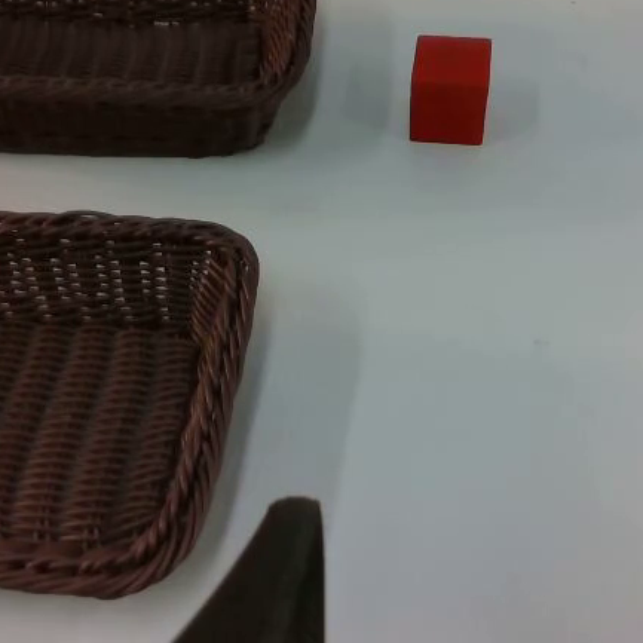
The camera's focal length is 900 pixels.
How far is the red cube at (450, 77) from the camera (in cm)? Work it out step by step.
Actual size ≈ 6.7 cm
Edge pixels: (446, 143), (453, 38)
Size in pixels = √((453 - 446)² + (143 - 38)²) = 105 px
Distance from the camera = focal length · actual size / size in pixels = 900 · 6.7 / 105 = 57.4 cm
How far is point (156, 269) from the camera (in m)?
0.470
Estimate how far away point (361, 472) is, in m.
0.440
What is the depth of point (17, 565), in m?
0.352
